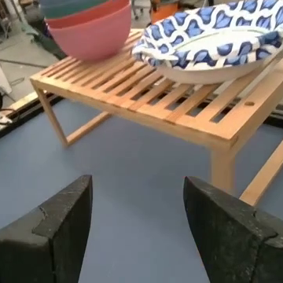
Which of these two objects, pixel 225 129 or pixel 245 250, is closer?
pixel 245 250

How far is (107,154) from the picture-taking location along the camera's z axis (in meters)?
0.524

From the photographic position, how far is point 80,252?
8.4 cm

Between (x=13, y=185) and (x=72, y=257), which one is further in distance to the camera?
(x=13, y=185)

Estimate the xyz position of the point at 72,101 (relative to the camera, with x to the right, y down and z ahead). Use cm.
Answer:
(-21.1, -12.1, 76.5)

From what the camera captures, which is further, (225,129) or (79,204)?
(225,129)

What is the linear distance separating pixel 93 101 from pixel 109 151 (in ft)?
0.638

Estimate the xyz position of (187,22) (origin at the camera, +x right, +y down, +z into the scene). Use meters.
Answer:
(0.066, -0.174, 0.379)

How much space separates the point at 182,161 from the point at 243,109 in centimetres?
22.6

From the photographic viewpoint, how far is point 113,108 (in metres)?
0.328

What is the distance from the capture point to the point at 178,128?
26.2 cm

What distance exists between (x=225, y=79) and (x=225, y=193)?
0.713 ft

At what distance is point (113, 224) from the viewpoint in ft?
1.262

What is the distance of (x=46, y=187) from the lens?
480 millimetres

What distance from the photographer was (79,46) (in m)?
0.423

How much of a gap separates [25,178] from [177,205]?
0.323 m

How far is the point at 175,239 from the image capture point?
0.348m
